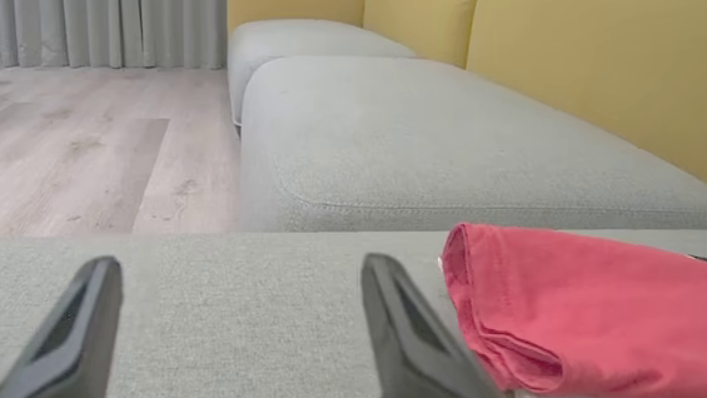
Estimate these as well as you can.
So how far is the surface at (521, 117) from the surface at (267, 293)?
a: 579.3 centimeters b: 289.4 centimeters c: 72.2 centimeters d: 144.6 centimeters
c
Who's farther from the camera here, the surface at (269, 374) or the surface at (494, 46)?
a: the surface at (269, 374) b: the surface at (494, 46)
b
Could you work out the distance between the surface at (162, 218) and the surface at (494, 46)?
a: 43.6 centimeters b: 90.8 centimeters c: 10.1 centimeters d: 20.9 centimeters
b
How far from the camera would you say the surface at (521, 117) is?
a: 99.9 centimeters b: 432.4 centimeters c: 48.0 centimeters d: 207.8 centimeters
a
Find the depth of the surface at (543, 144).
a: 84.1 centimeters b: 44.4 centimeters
a
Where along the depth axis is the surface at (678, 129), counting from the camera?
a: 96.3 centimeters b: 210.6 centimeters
a
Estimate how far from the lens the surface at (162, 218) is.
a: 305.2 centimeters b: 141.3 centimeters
b
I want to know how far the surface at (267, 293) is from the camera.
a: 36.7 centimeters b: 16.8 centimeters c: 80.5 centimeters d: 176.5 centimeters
a
